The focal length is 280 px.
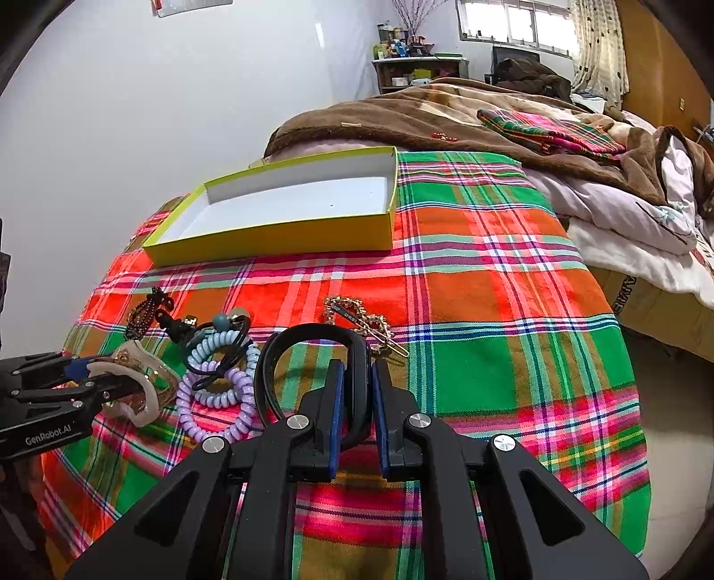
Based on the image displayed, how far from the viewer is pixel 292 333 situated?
130 millimetres

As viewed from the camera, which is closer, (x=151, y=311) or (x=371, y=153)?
(x=151, y=311)

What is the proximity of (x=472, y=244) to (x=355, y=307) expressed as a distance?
10.5 centimetres

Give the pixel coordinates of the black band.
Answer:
(312,357)

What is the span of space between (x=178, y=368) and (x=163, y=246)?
14.6cm

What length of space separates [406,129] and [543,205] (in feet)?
1.18

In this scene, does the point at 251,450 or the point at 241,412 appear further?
the point at 241,412

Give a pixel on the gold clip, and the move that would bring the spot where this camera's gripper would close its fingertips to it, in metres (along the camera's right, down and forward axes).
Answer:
(366, 323), offset (0.006, -0.023, 0.032)

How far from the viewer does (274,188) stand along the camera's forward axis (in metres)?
0.33

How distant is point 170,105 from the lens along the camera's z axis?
0.66m

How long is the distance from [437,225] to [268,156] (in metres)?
0.49

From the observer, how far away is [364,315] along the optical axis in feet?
0.54

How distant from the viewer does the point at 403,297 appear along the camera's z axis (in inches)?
6.72

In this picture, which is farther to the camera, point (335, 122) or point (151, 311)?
point (335, 122)

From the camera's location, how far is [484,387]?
0.409 ft

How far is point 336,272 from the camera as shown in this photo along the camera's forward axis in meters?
0.20

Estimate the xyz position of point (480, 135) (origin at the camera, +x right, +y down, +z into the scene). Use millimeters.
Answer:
(269, -351, 467)

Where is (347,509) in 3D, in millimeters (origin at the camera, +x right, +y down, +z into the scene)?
(-3, 95, 98)

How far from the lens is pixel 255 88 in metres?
0.95
